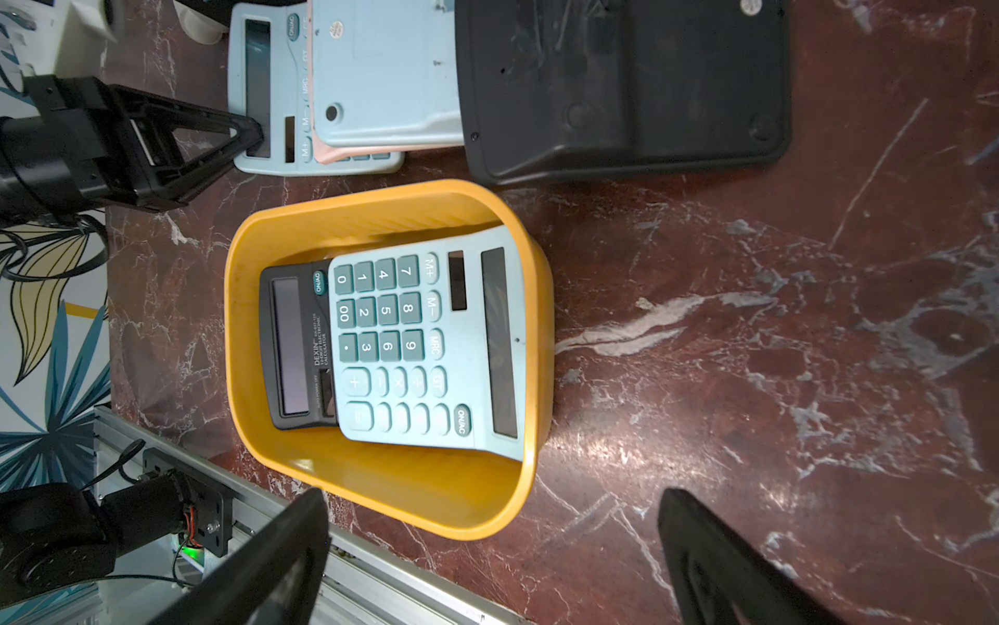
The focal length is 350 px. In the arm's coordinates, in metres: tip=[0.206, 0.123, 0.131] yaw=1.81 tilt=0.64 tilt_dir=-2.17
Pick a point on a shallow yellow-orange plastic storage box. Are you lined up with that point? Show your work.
Shallow yellow-orange plastic storage box: at (452, 491)
Where the gripper would land, going straight down: (588, 400)
Gap right in the picture ≈ -0.066 m
Gap up in the picture ≈ -0.046 m
Picture right, in the arm's axes = (cos(yaw), sin(yaw)) = (cos(1.81), sin(1.81)) = (-0.237, 0.972)
Picture up, in the arm's axes = (-sin(yaw), cos(yaw)) = (-0.972, -0.237)
Move = gap right · picture right + gap up · picture up = -0.066 · (-0.237, 0.972) + (-0.046) · (-0.972, -0.237) = (0.060, -0.053) m
Target = tip + move = (0.206, 0.123) + (0.060, -0.053) = (0.266, 0.070) m
Distance to move = √(0.060² + (-0.053)²) = 0.080 m
Lined up (within 0.02 m)? 0.080 ≥ 0.02, so no
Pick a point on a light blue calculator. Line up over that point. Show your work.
Light blue calculator: at (268, 53)
Where the gripper would land, going straight down: (588, 400)
Gap right in the picture ≈ -0.245 m
Gap up in the picture ≈ 0.239 m
Picture right, in the arm's axes = (cos(yaw), sin(yaw)) = (cos(1.81), sin(1.81)) = (-0.237, 0.972)
Picture up, in the arm's axes = (-sin(yaw), cos(yaw)) = (-0.972, -0.237)
Move = gap right · picture right + gap up · picture up = -0.245 · (-0.237, 0.972) + 0.239 · (-0.972, -0.237) = (-0.174, -0.295) m
Target = tip + move = (0.206, 0.123) + (-0.174, -0.295) = (0.032, -0.172) m
Distance to move = √((-0.174)² + (-0.295)²) = 0.342 m
Lined up before the move (within 0.02 m)? 0.342 ≥ 0.02, so no
